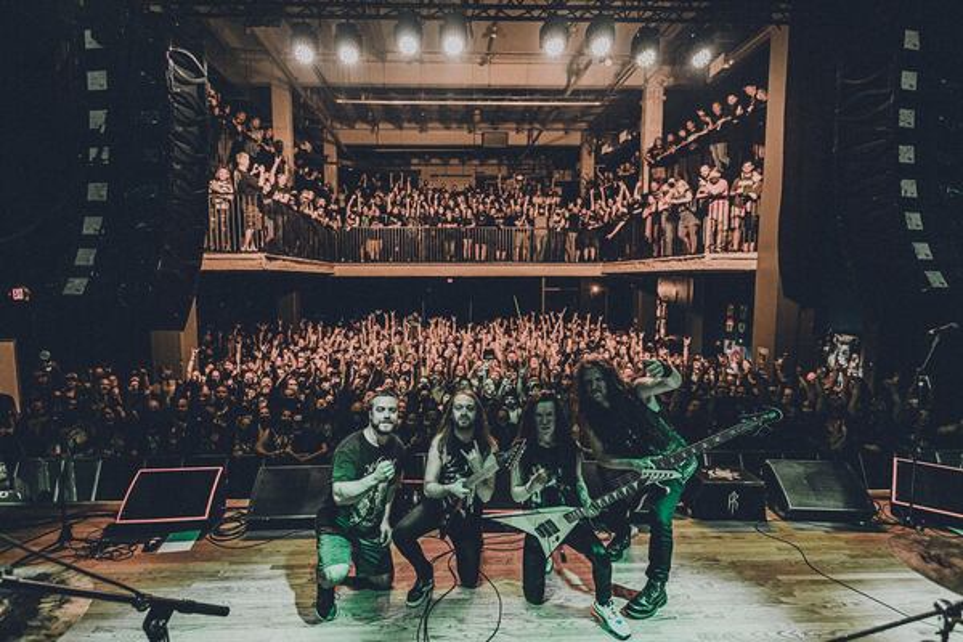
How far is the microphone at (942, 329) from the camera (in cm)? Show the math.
Edges: (927, 335), (962, 324)
Physical size across the line of sight ~ 27.6 cm
Size in the image = sqrt((962 - 927)**2 + (335 - 324)**2) = 37 px
Focal length ~ 540 px
Depth = focal length * physical size / size in the image = 540 * 27.6 / 37 = 402.8 cm
